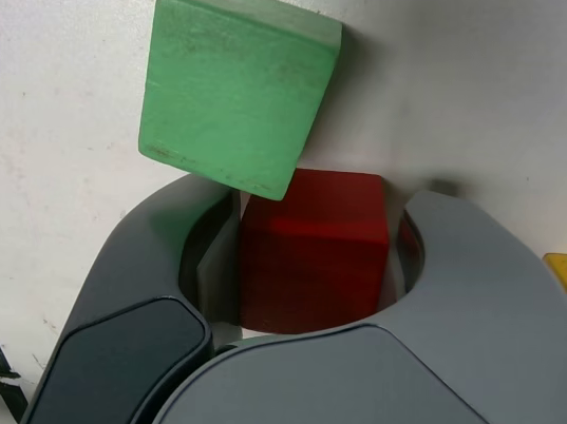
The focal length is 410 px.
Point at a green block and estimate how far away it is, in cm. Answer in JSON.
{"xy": [242, 60], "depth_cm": 8.6}
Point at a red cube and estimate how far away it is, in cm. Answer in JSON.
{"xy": [312, 247], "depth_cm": 10.9}
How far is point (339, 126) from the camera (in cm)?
12.8
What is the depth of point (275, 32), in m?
0.08
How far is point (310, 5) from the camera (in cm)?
11.1
